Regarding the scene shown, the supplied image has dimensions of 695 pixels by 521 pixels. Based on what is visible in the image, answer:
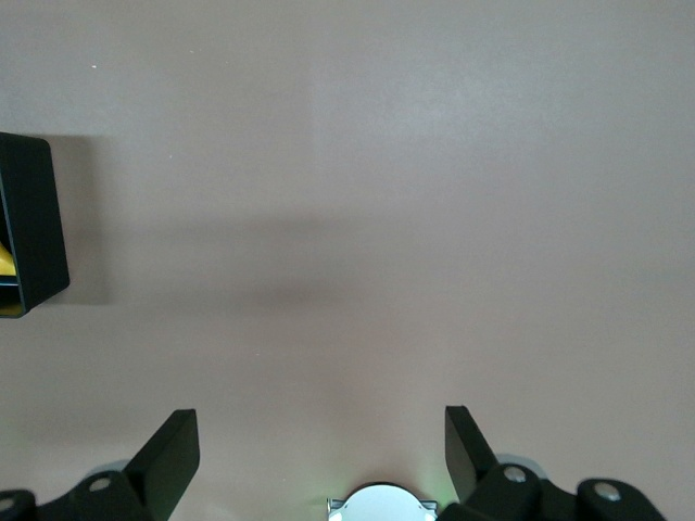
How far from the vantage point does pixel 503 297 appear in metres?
0.619

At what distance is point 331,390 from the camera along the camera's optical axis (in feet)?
2.208

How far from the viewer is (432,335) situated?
64.0cm

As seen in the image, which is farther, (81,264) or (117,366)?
(117,366)

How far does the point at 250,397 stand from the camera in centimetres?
68.5

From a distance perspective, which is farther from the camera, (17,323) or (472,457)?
(17,323)

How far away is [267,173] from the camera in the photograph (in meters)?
0.591

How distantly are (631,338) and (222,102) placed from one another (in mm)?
683

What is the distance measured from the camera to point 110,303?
0.655 metres

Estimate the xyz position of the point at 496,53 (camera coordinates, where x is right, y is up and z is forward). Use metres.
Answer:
(0.189, 0.269, 0.537)

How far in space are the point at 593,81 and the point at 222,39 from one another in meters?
0.488

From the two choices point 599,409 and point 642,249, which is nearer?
point 642,249

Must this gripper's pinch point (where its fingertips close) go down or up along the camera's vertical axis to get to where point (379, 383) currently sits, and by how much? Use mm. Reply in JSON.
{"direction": "down", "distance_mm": 133}

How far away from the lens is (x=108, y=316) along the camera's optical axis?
2.171 feet

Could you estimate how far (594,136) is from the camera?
0.556 meters

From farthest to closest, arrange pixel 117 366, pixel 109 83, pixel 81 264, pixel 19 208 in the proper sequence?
1. pixel 117 366
2. pixel 81 264
3. pixel 109 83
4. pixel 19 208

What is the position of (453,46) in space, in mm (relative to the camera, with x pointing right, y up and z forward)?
(133, 278, 537)

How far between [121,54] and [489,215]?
54.8 centimetres

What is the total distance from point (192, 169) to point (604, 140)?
565 mm

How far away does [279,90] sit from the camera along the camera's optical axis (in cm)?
56.2

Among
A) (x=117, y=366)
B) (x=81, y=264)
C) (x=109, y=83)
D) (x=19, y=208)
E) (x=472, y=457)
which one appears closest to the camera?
(x=472, y=457)

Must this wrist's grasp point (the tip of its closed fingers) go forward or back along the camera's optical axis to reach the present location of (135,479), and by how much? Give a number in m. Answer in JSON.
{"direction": "back", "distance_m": 0.051}

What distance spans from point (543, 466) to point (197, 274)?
639 mm

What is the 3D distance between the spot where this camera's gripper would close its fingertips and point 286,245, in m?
0.468

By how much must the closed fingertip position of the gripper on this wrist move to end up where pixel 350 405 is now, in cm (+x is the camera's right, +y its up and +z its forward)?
(1.1, -17.2, 51.4)

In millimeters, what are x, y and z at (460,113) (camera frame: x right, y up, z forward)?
(147, 198, 557)

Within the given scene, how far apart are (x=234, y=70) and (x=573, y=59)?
44.3 cm
